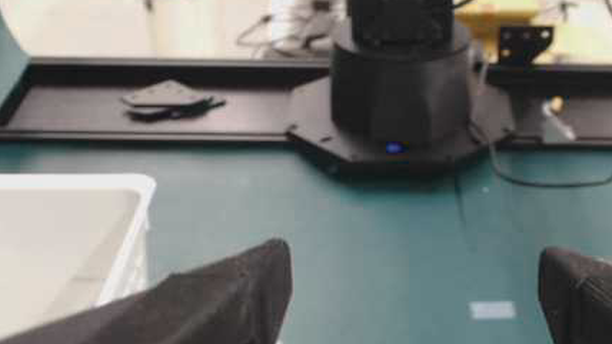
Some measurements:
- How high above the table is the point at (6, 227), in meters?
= 0.092
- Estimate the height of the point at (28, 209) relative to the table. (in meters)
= 0.104
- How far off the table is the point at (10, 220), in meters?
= 0.097
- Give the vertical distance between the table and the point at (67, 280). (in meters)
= 0.055
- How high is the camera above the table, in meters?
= 0.388
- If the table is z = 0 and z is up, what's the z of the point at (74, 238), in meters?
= 0.084
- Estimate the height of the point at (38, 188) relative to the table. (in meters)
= 0.117
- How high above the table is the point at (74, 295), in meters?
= 0.045
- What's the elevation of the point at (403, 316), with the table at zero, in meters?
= 0.000
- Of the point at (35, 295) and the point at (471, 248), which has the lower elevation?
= point at (471, 248)
